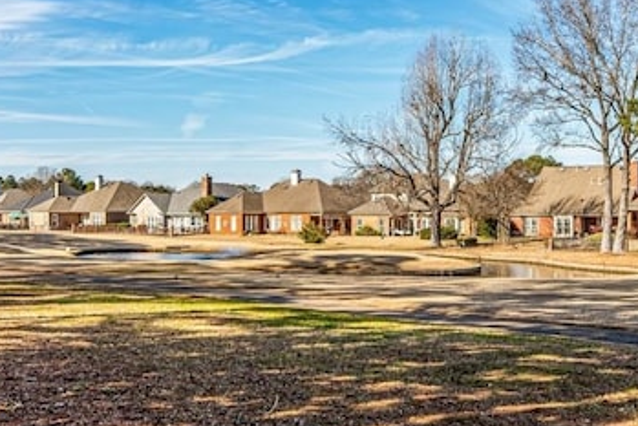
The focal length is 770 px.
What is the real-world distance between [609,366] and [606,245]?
33489mm

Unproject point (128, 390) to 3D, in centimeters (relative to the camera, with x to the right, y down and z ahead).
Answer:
(-178, 168, 770)

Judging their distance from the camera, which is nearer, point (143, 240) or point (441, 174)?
point (441, 174)

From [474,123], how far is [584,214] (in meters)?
13.1

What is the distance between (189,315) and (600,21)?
3071 cm

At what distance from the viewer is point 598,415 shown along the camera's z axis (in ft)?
21.6

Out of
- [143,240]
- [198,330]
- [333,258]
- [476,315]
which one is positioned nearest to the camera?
[198,330]

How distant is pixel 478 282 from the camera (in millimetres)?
24219

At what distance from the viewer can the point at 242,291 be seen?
2123cm

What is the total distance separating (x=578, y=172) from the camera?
6139cm

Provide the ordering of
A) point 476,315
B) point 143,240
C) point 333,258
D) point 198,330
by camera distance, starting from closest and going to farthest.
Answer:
1. point 198,330
2. point 476,315
3. point 333,258
4. point 143,240

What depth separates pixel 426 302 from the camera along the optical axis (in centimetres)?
1798

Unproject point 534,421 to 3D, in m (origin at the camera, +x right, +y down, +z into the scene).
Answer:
(1.83, 1.77, 6.45)

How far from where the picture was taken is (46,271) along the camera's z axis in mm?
29586

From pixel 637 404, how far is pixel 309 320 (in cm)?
723

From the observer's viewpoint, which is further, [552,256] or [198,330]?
[552,256]

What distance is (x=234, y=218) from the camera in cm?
7956

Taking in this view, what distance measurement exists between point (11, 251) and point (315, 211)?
35048 millimetres

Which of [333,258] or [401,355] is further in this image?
[333,258]

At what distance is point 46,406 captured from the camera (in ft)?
23.2

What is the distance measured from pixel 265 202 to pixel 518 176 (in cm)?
3041

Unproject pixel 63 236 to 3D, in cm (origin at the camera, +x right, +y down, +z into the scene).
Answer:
(-1972, 182, 6342)

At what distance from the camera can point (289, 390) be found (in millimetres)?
7671
